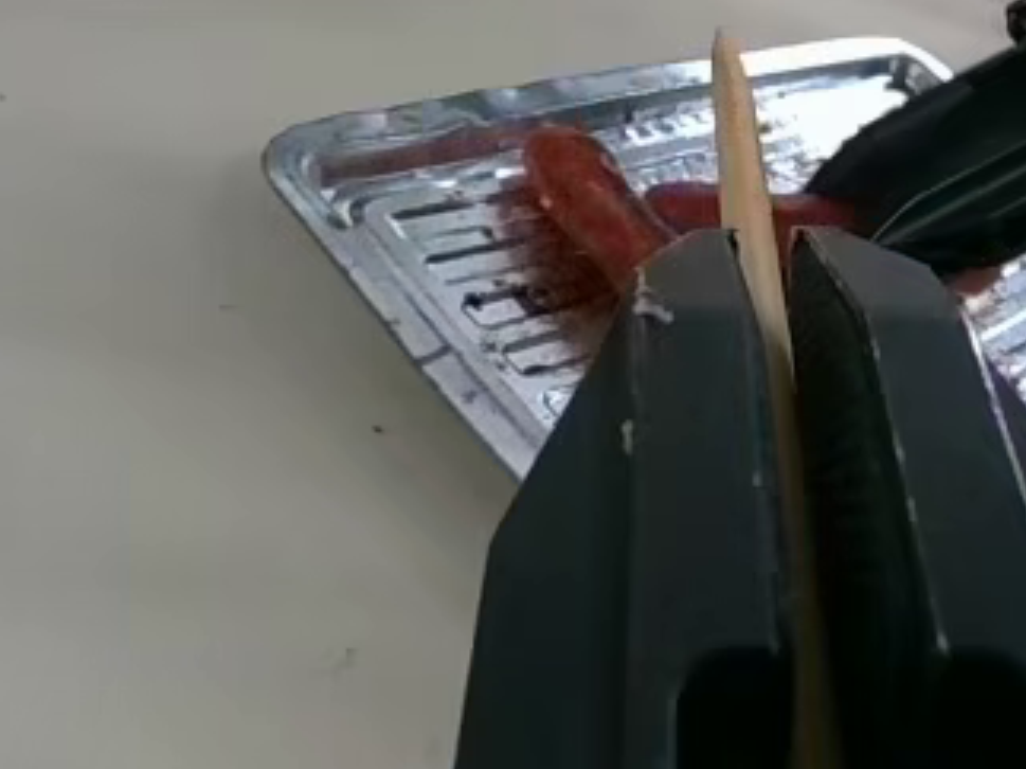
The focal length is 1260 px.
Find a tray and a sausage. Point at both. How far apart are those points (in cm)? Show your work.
Tray: pixel (411, 198), depth ~ 24.3 cm
Sausage: pixel (589, 198), depth ~ 24.7 cm
Offset across the image ~ 3.4 cm
Depth offset = 24.7 - 24.3 = 0.4 cm
Straight-line distance = sqrt(offset across the image**2 + depth offset**2) = sqrt(3.4**2 + 0.4**2) = 3.4 cm
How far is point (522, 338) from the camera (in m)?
0.22
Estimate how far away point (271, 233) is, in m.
0.23
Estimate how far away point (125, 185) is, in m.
0.23
